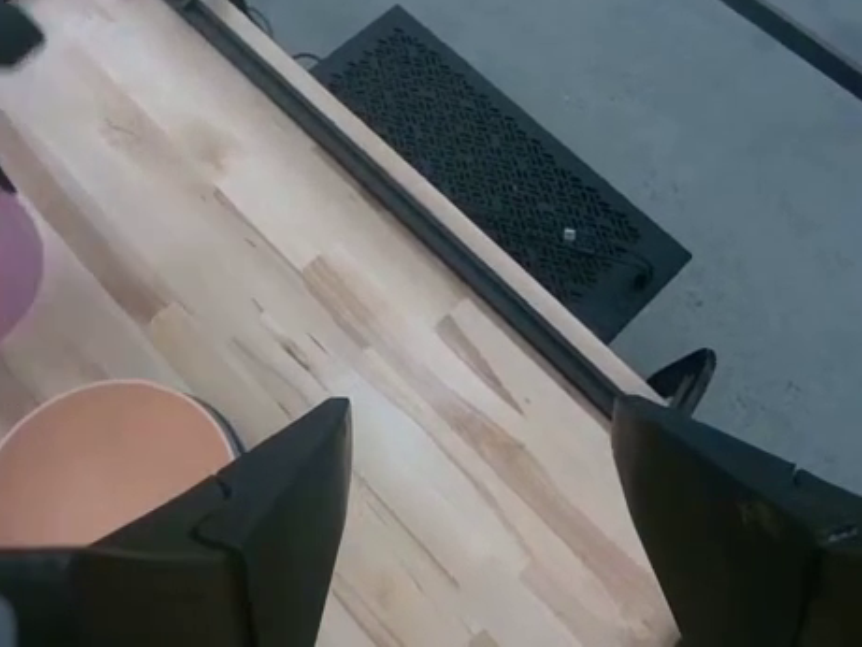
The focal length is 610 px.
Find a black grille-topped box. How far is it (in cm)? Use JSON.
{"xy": [586, 244], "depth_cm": 84.1}
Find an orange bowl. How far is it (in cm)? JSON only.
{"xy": [137, 468], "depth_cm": 45.4}
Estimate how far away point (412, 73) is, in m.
0.925
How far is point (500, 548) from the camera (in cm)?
46.7
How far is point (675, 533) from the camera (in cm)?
8.4
